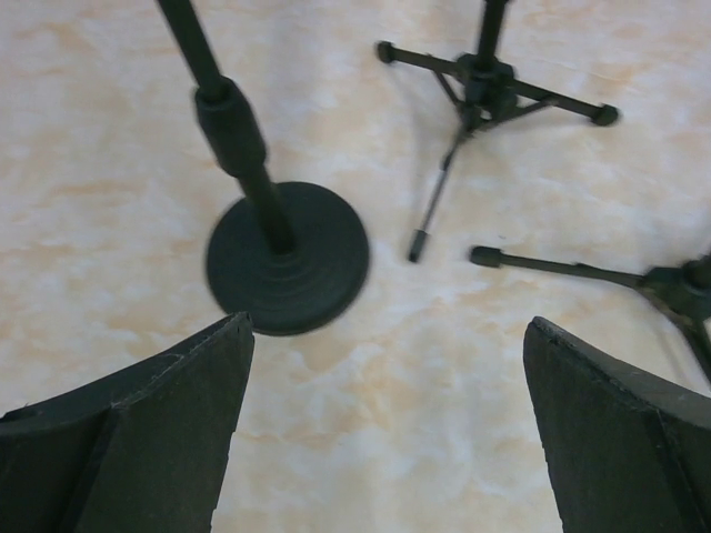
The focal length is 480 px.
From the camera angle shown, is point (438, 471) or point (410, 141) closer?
point (438, 471)

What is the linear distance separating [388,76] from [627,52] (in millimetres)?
202

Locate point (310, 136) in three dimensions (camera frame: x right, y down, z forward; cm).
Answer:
(-3.4, -10.1, 37.3)

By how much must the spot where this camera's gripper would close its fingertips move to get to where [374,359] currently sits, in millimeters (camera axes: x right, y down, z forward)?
(4, 38, 148)

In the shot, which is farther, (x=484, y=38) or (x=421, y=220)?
(x=421, y=220)

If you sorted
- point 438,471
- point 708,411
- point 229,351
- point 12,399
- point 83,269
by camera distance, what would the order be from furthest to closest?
point 83,269 → point 12,399 → point 438,471 → point 229,351 → point 708,411

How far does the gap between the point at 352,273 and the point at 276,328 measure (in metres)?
0.058

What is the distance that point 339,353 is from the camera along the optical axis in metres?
0.300

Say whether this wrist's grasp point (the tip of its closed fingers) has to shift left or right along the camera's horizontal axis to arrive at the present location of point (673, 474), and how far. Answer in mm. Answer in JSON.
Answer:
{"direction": "right", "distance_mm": 38}

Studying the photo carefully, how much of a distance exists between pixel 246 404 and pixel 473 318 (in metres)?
0.150

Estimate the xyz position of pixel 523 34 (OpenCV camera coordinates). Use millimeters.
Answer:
(145, -199, 403)

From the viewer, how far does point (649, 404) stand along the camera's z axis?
77 millimetres

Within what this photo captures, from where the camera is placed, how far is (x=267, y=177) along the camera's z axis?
0.802ft

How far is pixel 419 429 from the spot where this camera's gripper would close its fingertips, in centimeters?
15.2

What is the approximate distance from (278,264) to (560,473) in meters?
0.223

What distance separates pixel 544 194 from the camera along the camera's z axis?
0.336m

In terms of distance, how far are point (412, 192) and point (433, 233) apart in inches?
1.44

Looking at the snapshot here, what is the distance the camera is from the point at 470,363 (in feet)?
0.954

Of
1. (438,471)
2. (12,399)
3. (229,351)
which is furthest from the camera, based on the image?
(12,399)

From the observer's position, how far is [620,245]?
31.5 centimetres

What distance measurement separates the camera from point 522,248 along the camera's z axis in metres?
0.320

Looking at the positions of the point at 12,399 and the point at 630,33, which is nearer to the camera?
the point at 12,399

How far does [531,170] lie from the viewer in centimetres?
34.5

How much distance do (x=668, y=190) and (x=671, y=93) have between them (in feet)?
0.312

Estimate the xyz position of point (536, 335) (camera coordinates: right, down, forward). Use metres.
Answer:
(0.051, 0.020, 0.133)

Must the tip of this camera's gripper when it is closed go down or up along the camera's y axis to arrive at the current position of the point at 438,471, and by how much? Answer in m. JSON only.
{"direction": "down", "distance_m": 0.096}

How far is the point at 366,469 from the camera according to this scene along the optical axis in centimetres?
27.1
